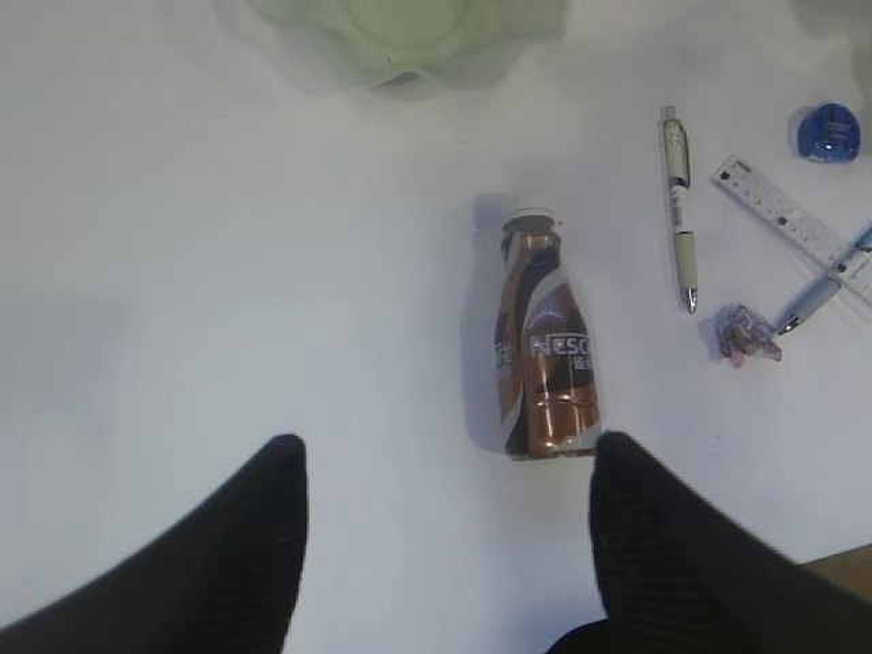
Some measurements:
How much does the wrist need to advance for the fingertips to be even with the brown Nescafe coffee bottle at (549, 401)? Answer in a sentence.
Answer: The fingertips would draw even with the brown Nescafe coffee bottle at (549, 401) after a forward move of 23.3 cm.
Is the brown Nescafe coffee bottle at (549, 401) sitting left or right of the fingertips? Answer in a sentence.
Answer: Horizontally, the brown Nescafe coffee bottle at (549, 401) is offset from the gripper to the right.
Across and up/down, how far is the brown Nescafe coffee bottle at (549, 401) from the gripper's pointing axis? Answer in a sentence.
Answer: To center the brown Nescafe coffee bottle at (549, 401) on the tool axis, the gripper moves 5.9 cm to the right and 11.4 cm down.
